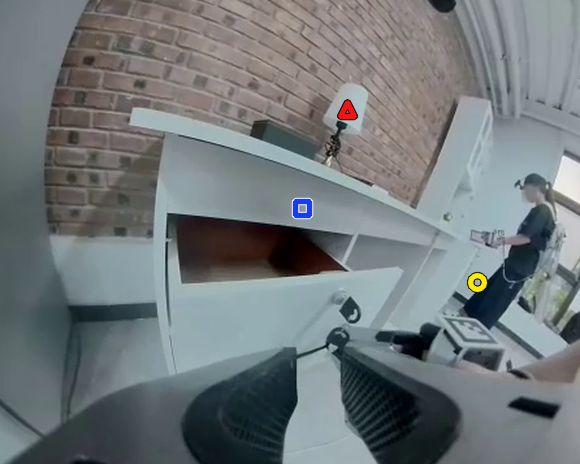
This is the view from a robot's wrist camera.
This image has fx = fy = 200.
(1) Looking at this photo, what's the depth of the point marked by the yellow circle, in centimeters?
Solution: about 171 centimeters
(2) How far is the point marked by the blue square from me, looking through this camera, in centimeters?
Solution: about 28 centimeters
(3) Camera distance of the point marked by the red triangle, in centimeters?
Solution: about 66 centimeters
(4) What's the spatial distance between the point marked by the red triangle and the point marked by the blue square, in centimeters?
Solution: about 60 centimeters
